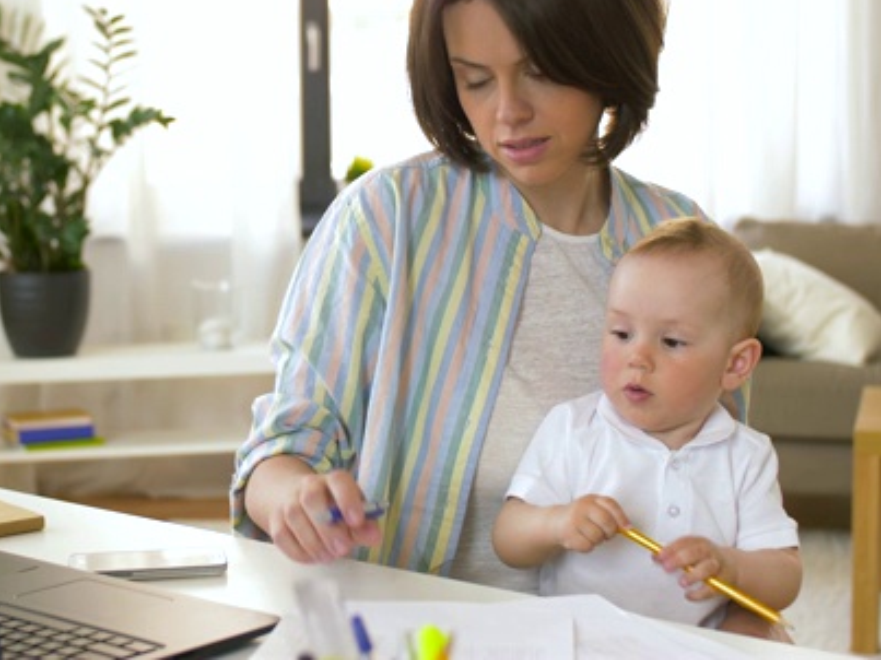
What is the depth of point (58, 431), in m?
4.785
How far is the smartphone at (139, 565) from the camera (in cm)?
156.2
